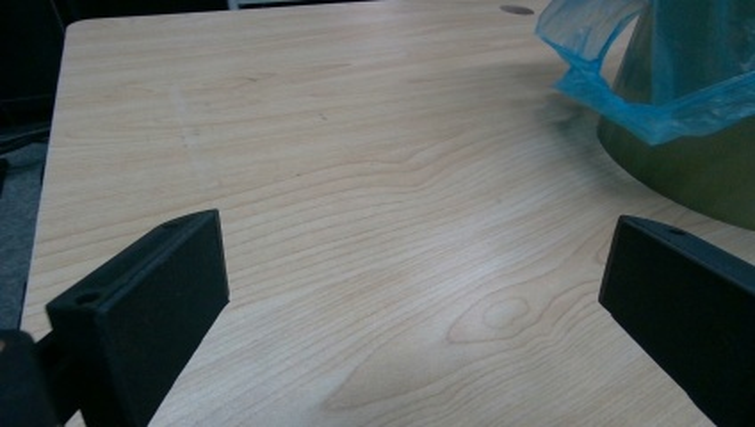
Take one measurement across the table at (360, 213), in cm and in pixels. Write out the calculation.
Physical span ≈ 37.7 cm
Edges: (40, 213), (697, 213)
Span in the image = 697 − 40 = 657 px
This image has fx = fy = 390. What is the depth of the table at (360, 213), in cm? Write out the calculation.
Distance = focal length × physical span / span in the image = 390 × 37.7 / 657 = 22.4 cm
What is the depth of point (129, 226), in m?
0.199
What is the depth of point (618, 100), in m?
0.238
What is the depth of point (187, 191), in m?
0.221
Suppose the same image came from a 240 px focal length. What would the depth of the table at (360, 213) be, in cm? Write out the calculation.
Distance = focal length × physical span / span in the image = 240 × 37.7 / 657 = 13.8 cm
